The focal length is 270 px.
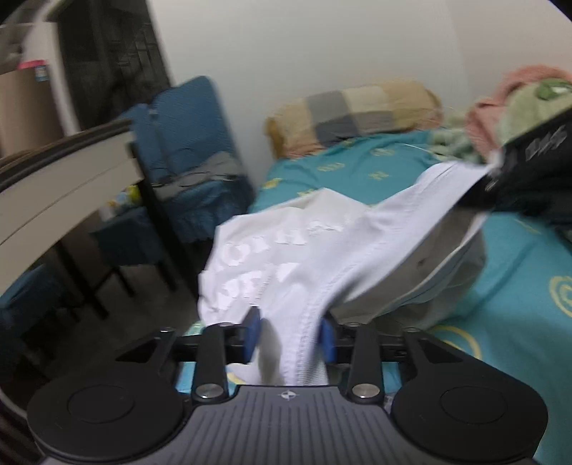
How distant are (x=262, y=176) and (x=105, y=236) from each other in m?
0.87

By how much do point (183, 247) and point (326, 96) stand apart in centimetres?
85.7

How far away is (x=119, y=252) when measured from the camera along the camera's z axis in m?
1.10

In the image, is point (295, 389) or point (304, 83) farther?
point (304, 83)

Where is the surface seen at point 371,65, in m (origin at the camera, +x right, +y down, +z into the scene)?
(0.400, -0.892, 1.028)

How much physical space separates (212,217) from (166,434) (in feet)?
3.57

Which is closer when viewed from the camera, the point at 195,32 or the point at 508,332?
the point at 508,332

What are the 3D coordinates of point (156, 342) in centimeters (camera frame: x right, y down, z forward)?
(-4.8, 3.4, 8.3)

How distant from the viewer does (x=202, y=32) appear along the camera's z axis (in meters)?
0.99

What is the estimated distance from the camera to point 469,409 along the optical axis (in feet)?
0.14

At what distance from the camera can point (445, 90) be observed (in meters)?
1.03

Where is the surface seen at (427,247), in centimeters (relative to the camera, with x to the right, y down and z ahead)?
(8.2, -0.1, 14.3)

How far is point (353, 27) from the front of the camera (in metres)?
0.93

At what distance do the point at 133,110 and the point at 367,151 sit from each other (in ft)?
4.05

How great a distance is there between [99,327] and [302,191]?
1.27m

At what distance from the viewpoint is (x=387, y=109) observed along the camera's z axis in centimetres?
93.3

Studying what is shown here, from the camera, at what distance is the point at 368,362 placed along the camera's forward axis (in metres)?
0.07

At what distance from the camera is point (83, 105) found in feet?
4.18

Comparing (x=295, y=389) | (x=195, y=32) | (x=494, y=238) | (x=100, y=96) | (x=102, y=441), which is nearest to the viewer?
(x=102, y=441)

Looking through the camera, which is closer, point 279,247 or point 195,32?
point 279,247

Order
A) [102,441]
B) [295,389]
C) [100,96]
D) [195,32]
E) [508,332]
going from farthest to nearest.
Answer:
[100,96] > [195,32] > [508,332] > [295,389] > [102,441]

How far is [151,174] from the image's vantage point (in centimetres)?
123.1

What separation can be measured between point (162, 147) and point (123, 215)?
17.12 inches
